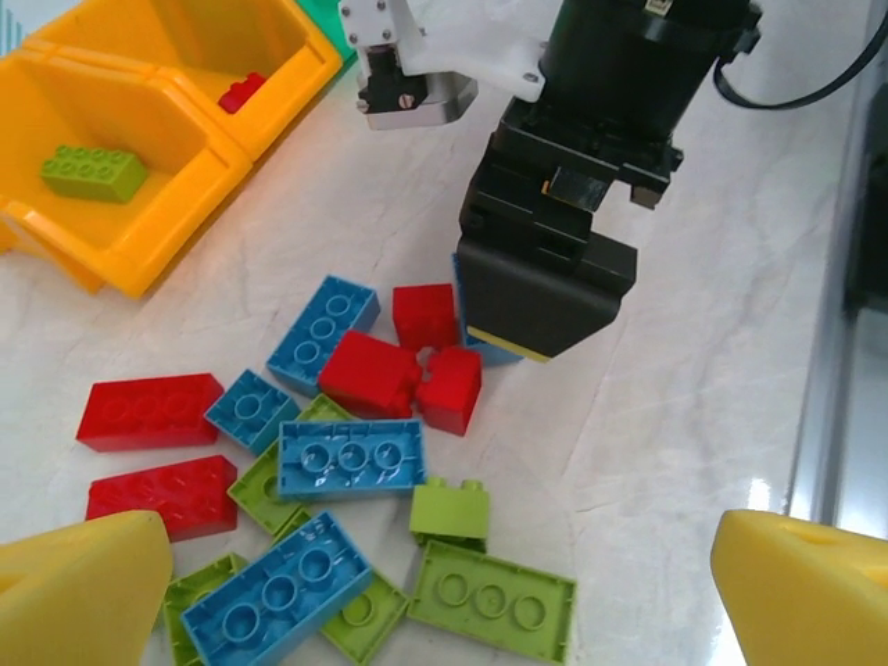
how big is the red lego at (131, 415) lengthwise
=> I'd put the red lego at (131, 415) at 2.5 in.
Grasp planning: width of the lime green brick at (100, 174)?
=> I'd estimate 1.4 in.
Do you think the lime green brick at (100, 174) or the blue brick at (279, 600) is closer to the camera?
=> The blue brick is closer to the camera.
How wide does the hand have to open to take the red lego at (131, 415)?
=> 1.4 in wide.
